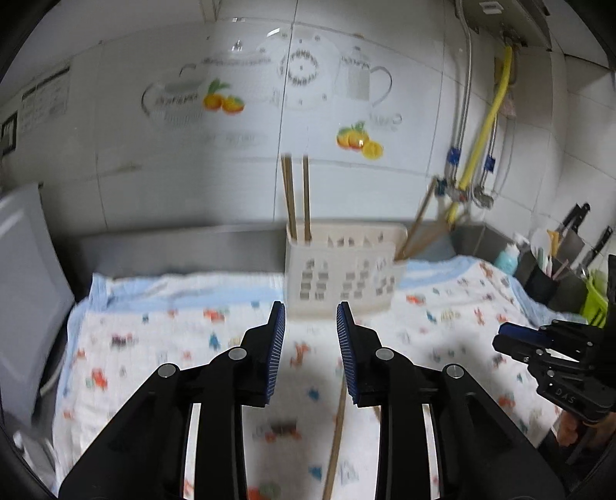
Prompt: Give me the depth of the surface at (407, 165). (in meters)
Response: 0.448 m

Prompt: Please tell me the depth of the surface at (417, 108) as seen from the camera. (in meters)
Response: 0.385 m

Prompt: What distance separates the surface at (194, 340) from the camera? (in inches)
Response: 11.9 in

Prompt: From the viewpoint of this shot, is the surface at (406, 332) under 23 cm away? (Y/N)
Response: N

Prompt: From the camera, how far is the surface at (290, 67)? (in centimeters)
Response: 29.4 cm

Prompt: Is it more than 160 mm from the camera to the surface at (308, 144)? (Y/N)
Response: Y

